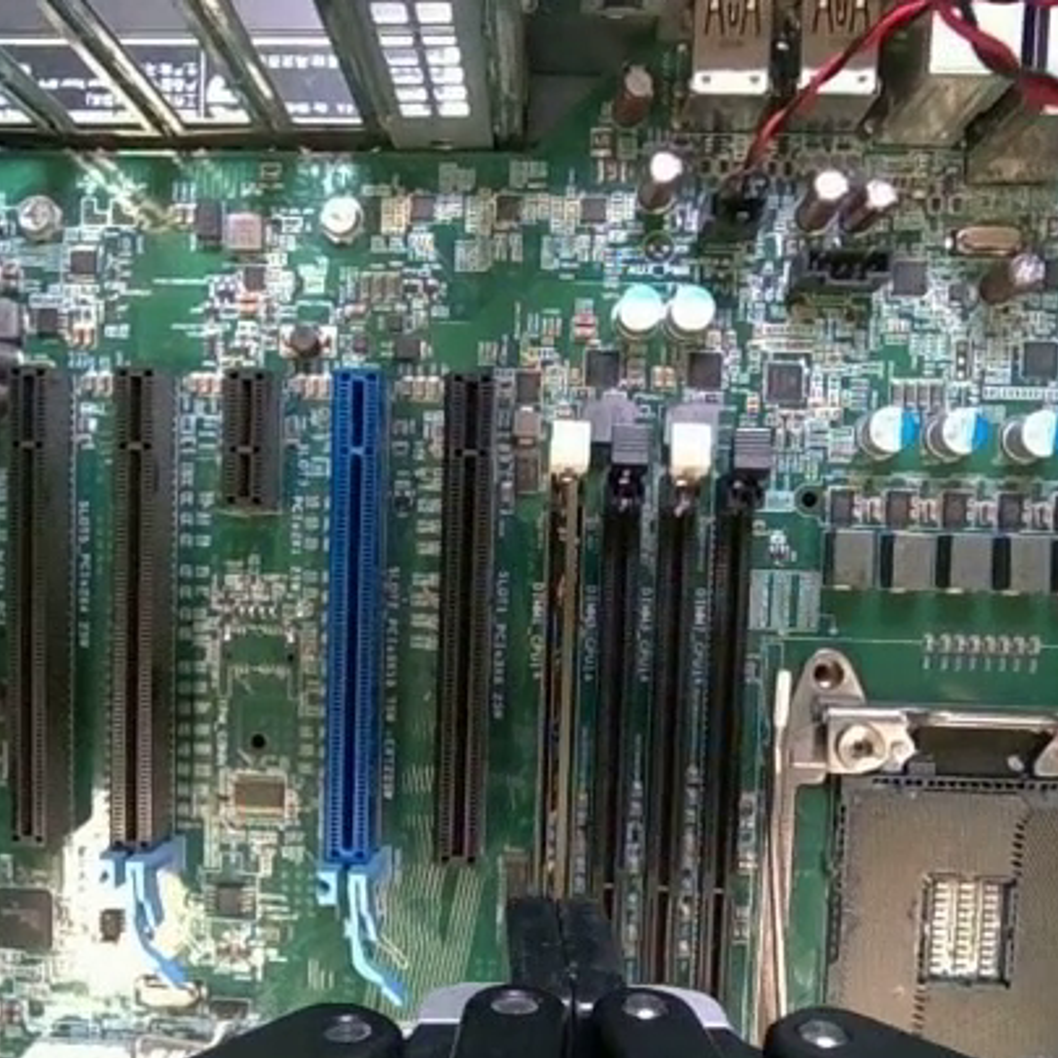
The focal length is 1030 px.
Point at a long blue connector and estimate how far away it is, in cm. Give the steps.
Pixel: (351, 612)
Edge pixels: (351, 863), (360, 369)
Size in the image = sqrt((360 - 351)**2 + (863 - 369)**2) = 494 px
Real size ~ 8.9 cm
Distance from the camera = focal length * real size / size in the image = 1030 * 8.9 / 494 = 18.6 cm
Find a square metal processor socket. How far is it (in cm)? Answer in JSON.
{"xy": [960, 913], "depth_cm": 19.1}
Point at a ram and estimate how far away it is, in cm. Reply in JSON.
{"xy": [562, 677], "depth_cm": 19.1}
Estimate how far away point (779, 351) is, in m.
0.19
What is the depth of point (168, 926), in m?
0.20
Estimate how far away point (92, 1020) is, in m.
0.20
